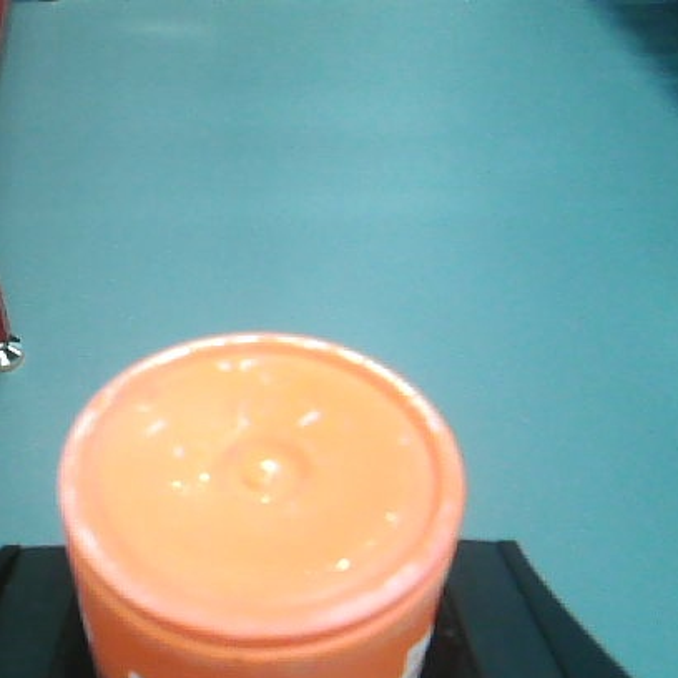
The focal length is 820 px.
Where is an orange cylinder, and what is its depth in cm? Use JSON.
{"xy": [261, 486], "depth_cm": 11.1}
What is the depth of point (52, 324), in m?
1.52
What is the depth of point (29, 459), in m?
1.33
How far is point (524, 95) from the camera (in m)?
2.14
